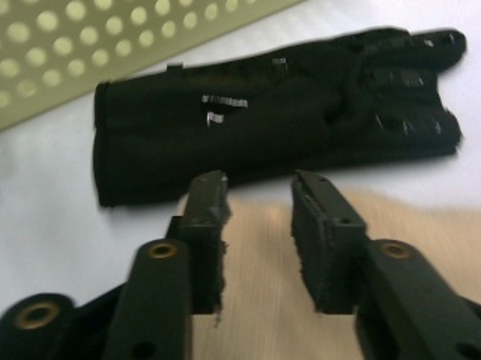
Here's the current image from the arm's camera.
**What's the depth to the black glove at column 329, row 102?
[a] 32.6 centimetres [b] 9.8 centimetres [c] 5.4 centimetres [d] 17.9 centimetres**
d

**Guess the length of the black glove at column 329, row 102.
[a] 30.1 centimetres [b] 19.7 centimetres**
b

